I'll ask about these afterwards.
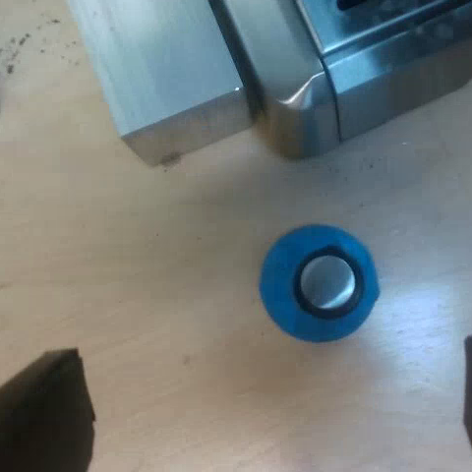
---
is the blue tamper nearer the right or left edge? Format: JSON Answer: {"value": "right"}
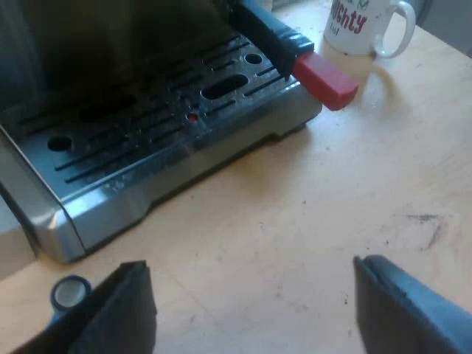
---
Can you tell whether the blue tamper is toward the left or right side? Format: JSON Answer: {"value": "left"}
